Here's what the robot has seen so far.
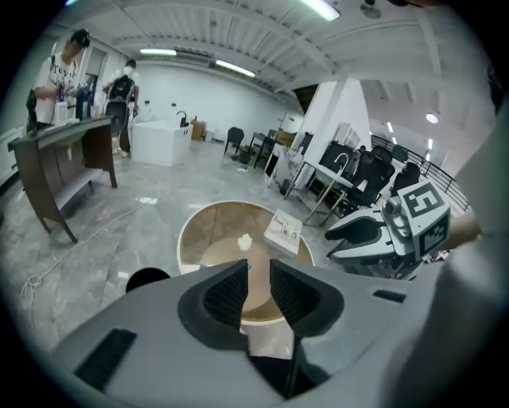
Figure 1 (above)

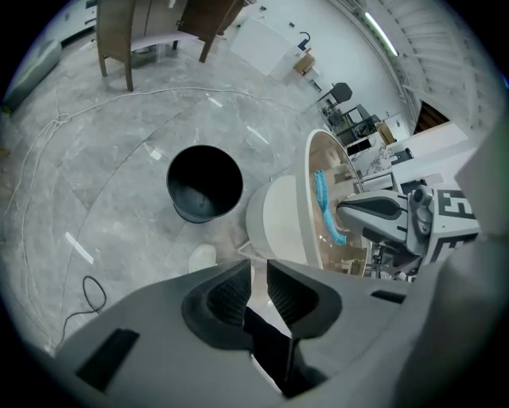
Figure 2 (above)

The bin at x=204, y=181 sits 1.6 feet from the camera.
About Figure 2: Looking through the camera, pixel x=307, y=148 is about 0.8 feet away.
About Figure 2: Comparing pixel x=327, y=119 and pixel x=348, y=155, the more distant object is pixel x=327, y=119.
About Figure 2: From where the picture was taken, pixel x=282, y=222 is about 1.6 feet away.
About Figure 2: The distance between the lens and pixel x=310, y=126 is 4.5 feet.
